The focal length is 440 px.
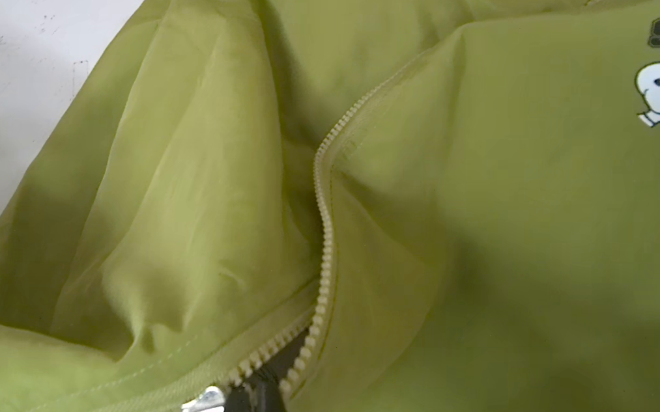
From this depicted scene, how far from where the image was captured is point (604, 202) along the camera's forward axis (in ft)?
0.777

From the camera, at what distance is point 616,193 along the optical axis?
0.776 ft

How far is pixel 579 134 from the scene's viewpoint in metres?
0.238

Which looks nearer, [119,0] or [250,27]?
[250,27]

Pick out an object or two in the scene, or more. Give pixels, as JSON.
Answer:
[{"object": "teeth", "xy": [323, 204]}]

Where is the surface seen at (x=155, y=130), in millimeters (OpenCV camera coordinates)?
(-109, -44, 256)

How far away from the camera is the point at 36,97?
296 mm

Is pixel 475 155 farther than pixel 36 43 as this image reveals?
No

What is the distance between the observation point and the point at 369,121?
9.26 inches

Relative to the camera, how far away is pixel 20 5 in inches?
12.71

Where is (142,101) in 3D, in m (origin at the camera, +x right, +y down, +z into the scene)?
(-0.120, -0.063, 0.260)

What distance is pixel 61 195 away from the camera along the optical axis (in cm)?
26.3

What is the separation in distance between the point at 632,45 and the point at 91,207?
30.5 centimetres

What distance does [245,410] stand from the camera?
3.39 inches

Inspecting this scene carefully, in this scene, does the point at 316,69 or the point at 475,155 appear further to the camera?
the point at 316,69

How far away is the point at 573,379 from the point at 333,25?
0.209 meters

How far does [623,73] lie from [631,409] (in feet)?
0.473

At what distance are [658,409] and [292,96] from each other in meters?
0.219
